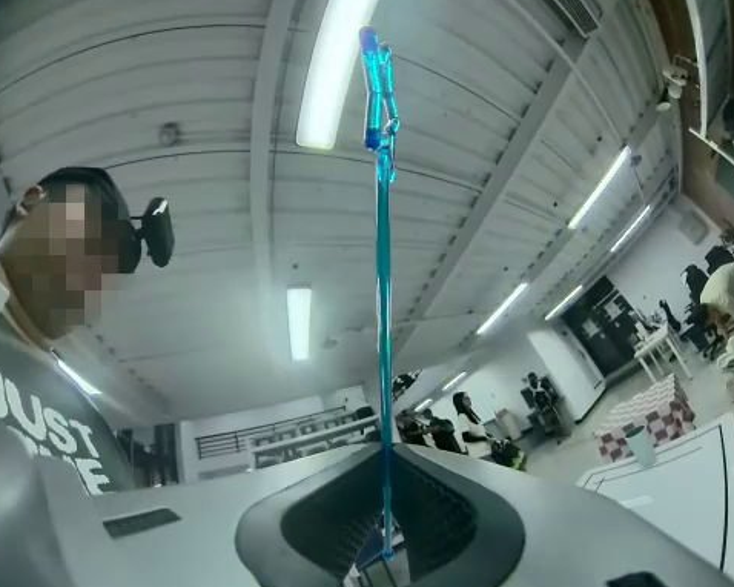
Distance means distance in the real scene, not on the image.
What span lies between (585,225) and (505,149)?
9.171ft

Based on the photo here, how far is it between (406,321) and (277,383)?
231.9 centimetres

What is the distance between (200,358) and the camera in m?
2.52

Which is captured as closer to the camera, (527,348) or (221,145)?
(221,145)

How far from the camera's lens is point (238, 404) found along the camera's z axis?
11.926 feet

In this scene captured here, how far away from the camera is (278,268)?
2093mm

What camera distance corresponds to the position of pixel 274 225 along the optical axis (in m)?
1.79

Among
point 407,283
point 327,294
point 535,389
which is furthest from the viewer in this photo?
point 535,389

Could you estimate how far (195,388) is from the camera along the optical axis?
2.89 meters

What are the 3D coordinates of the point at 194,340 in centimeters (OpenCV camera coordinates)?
(-194.1, 46.1, 229.0)

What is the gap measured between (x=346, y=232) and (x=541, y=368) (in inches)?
193.62

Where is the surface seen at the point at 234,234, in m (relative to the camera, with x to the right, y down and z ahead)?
(-1.024, -0.472, 1.705)

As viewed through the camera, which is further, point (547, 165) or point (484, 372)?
point (484, 372)

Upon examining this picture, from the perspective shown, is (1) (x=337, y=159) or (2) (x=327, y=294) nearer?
(1) (x=337, y=159)

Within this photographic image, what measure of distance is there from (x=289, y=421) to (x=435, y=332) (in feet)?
20.74

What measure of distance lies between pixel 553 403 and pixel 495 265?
3571 mm

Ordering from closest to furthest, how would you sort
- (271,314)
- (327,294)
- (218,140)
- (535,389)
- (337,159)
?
(218,140) → (337,159) → (271,314) → (327,294) → (535,389)

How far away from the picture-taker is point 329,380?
403.0 centimetres

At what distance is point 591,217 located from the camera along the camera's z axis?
2906mm

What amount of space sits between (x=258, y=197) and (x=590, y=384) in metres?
7.26

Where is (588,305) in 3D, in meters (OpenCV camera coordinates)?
(6.040, 0.112, 4.737)

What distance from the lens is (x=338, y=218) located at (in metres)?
1.94

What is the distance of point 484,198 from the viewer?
208.2 centimetres
